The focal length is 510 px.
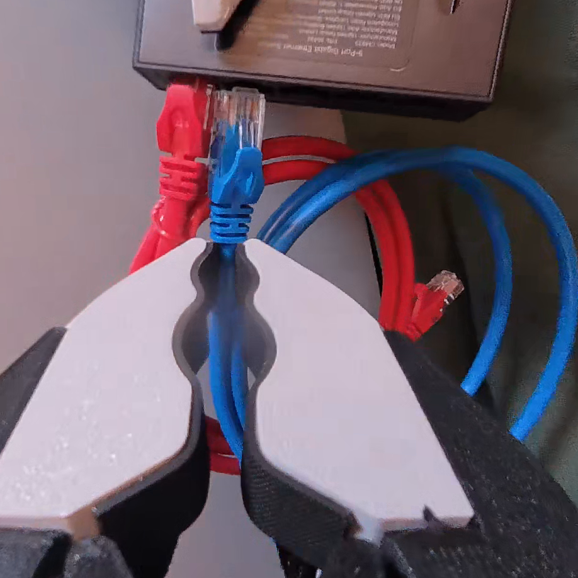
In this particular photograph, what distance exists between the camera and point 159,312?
0.316 ft

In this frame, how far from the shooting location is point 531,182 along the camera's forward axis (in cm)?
17.6

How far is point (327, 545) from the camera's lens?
7.0 centimetres

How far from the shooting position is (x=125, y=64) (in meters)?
0.21

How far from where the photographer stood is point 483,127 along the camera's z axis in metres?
0.24

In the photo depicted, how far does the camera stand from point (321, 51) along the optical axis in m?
0.11
